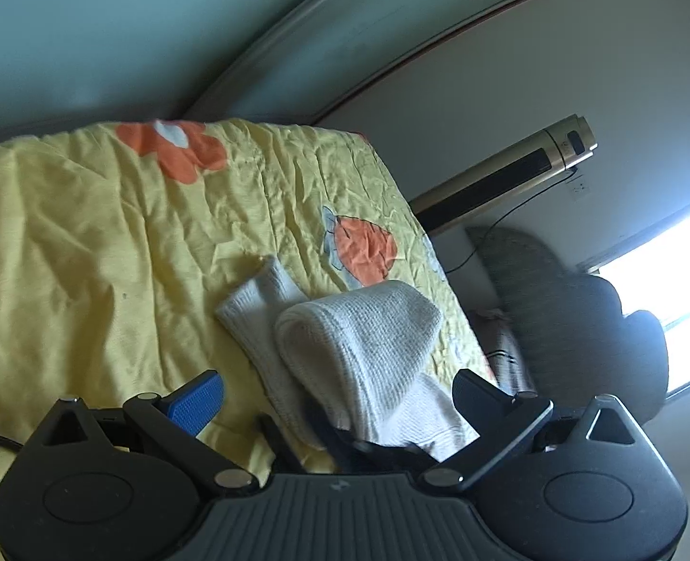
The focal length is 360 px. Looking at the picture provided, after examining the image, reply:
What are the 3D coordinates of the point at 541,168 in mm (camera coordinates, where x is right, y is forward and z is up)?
(558, 868, 319)

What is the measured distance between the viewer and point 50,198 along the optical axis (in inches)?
5.42

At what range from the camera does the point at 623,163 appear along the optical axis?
1130 mm

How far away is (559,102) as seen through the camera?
3.720 ft

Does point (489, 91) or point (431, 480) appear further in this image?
point (489, 91)

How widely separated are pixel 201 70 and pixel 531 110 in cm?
122.2

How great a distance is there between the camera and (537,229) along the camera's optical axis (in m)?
1.349

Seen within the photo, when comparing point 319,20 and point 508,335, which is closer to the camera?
point 319,20

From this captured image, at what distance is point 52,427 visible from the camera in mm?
63

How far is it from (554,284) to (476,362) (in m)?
1.042

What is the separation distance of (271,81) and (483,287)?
1.168 metres

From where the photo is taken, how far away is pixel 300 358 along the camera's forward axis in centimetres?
22.8

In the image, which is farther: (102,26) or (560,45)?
(560,45)

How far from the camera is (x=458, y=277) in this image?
149.9 centimetres

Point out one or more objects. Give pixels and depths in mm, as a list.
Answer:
- small white knitted garment (358,348): 237 mm
- dark chair (582,324): 1394 mm
- yellow quilt (80,238): 146 mm
- gold tower fan (511,171): 906 mm

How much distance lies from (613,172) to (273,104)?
54.65 inches

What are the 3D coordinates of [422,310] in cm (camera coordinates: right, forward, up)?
(7.0, 31.8, -2.7)

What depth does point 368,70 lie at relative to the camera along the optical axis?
3.806 feet
